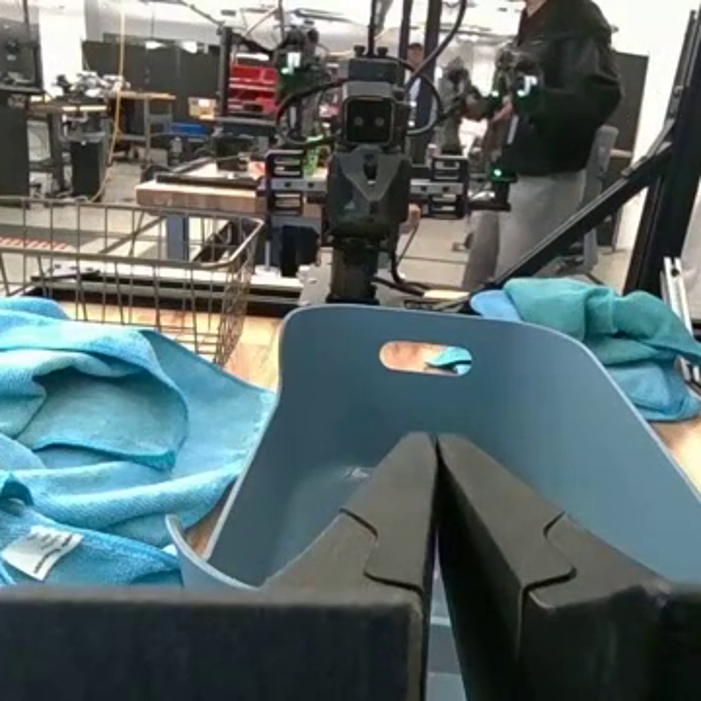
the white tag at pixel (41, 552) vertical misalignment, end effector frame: Down by 12.0 cm
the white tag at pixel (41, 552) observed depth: 27.6 cm
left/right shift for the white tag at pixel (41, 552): Left by 16.0 cm
